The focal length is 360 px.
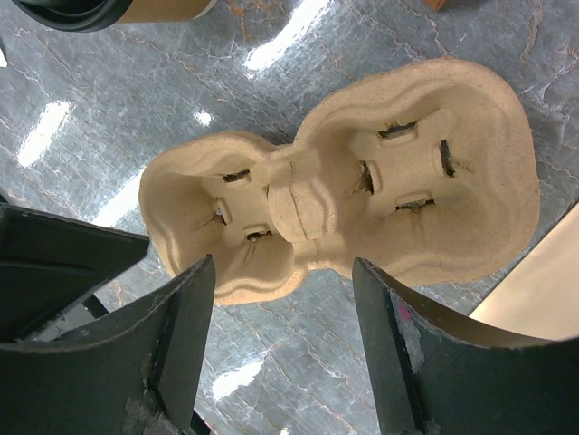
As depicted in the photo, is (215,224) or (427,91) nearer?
(427,91)

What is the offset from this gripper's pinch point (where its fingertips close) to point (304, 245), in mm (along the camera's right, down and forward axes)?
(11, -6, 46)

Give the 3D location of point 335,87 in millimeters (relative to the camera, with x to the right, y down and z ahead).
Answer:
(29, -79, 214)

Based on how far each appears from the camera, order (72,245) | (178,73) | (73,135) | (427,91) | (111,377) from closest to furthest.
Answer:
(111,377)
(427,91)
(72,245)
(178,73)
(73,135)

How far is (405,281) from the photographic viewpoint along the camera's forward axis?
18.2 centimetres

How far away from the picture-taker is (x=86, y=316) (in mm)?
383

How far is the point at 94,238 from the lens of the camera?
0.599ft

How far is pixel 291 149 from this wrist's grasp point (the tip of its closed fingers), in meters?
0.06

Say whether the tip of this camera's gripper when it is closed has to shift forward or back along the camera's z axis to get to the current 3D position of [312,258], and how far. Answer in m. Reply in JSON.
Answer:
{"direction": "forward", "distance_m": 0.047}

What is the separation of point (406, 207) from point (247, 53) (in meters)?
0.14

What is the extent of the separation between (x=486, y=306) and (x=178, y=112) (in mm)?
250

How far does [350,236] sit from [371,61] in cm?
10.1

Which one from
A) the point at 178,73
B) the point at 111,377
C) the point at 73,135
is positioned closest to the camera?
the point at 111,377

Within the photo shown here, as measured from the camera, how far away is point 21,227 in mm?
154

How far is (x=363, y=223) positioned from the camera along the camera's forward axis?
0.674 feet

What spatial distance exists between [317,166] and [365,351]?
0.298ft

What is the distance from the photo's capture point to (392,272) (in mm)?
183

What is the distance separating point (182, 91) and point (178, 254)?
11.4 cm

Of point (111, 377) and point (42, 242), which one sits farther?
point (42, 242)

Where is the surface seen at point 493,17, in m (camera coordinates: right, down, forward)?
(0.104, -0.102, 0.178)

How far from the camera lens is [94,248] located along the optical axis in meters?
0.18

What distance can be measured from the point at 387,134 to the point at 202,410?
1.141 ft

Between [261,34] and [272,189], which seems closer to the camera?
[272,189]

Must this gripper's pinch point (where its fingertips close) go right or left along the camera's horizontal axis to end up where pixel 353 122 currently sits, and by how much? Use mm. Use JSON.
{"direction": "right", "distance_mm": 33}

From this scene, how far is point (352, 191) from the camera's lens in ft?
0.65

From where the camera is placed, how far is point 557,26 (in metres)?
0.17

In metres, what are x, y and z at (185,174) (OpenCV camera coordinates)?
(-0.060, -0.026, 0.208)
